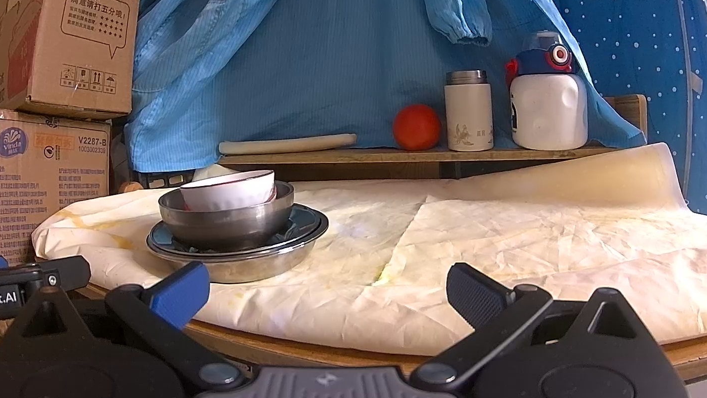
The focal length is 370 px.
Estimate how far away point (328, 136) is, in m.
0.607
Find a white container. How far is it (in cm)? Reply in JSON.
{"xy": [469, 109], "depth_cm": 46.6}
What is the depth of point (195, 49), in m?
0.482
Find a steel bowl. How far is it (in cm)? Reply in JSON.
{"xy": [238, 229], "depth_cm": 28.5}
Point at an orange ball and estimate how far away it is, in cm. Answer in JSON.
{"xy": [416, 125], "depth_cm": 51.2}
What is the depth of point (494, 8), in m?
0.482
